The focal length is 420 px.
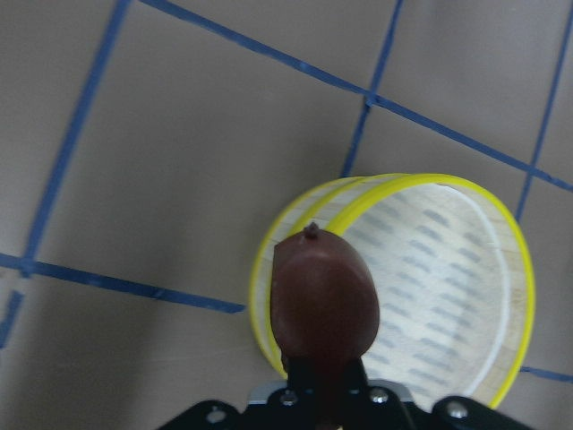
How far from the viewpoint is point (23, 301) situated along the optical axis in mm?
341

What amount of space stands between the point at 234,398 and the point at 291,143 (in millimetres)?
254

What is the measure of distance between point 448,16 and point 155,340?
433mm

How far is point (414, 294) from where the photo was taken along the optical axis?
356 mm

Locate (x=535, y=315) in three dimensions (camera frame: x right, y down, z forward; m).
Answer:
(0.308, 0.130, 0.532)

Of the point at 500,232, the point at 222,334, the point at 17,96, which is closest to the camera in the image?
the point at 17,96

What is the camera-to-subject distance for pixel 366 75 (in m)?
0.41

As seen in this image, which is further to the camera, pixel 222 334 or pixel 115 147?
pixel 222 334

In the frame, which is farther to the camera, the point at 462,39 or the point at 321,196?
the point at 462,39

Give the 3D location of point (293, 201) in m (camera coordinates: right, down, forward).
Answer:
(-0.001, -0.012, 0.409)

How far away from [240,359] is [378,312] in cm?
29.1

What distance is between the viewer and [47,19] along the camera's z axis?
32.7 cm

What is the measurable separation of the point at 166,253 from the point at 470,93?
358mm

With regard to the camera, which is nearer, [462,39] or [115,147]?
[115,147]

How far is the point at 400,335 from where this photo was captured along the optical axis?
1.169 feet

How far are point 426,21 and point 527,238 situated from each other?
0.929ft

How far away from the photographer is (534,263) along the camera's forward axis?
20.43 inches

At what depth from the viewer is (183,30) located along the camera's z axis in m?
0.36

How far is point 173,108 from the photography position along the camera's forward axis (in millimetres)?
364

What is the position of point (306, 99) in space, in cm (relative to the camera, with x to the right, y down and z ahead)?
(1.2, -10.8, 39.9)

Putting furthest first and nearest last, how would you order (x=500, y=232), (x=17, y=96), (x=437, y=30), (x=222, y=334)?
(x=437, y=30), (x=222, y=334), (x=500, y=232), (x=17, y=96)

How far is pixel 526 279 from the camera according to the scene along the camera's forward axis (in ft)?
1.23

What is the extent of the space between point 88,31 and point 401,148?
1.002 feet
